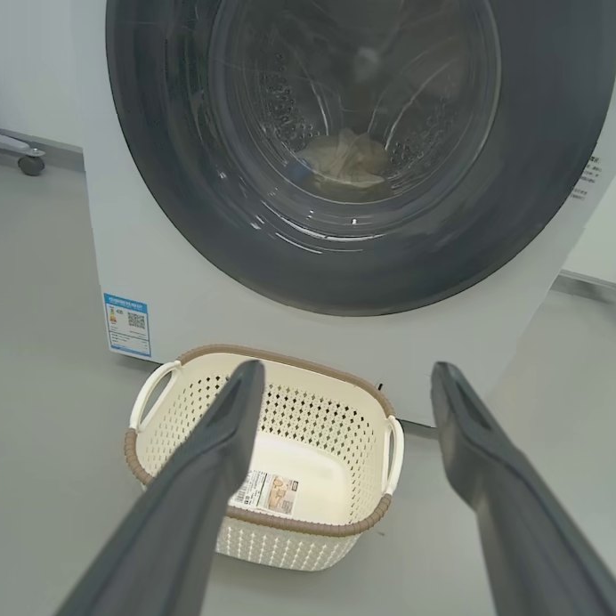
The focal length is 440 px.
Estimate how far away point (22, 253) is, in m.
0.900
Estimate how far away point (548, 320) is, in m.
1.158
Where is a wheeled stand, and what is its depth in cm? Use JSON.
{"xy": [30, 163], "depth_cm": 120.3}
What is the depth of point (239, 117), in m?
0.497
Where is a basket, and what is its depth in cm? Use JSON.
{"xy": [312, 499], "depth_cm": 58.7}
